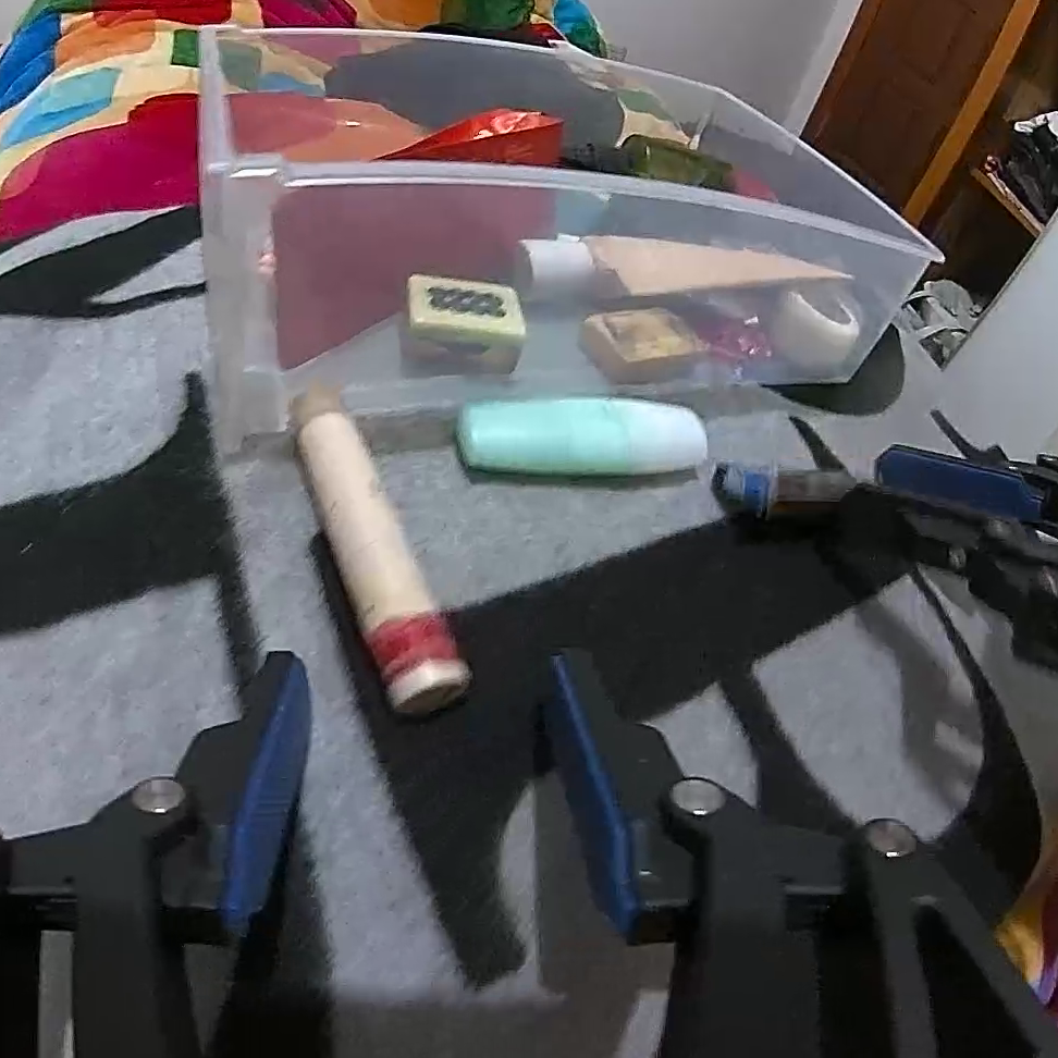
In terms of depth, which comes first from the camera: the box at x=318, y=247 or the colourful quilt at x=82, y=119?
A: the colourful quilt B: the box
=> B
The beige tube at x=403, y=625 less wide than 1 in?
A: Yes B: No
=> A
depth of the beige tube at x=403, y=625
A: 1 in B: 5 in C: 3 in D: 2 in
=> B
